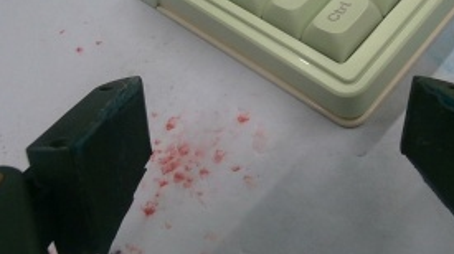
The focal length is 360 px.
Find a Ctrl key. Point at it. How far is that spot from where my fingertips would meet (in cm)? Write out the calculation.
Where the fingertips would meet: pixel (273, 106), depth ≈ 10.8 cm
Ctrl key: pixel (344, 23), depth ≈ 11.5 cm
Ahead = object depth - fingertip depth = 11.5 - 10.8 = 0.7 cm
Right of the fingertips ≈ 2.3 cm
Down from the fingertips ≈ -2.7 cm
Straight-line distance = √(ahead² + right² + down²) = √(0.7² + 2.3² + (-2.7)²) = 3.6 cm
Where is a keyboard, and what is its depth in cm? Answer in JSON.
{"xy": [324, 0], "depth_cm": 12.5}
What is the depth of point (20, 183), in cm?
6.9
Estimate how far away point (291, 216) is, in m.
0.12
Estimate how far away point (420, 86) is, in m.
0.09
